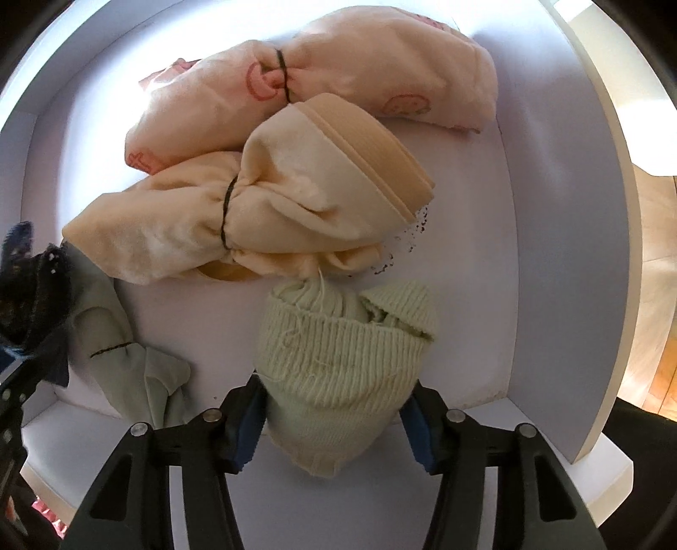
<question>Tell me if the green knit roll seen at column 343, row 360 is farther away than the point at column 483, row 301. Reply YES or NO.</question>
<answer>NO</answer>
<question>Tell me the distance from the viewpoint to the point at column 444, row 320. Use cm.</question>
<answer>It's roughly 25.4 cm from the lens.</answer>
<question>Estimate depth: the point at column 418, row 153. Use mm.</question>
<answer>I'd estimate 213 mm.</answer>
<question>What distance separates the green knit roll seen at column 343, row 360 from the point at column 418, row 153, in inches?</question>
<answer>I'd say 8.5 in.</answer>
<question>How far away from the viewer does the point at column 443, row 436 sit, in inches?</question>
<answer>That's 2.8 in.</answer>
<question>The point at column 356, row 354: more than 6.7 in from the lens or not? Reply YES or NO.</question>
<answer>NO</answer>
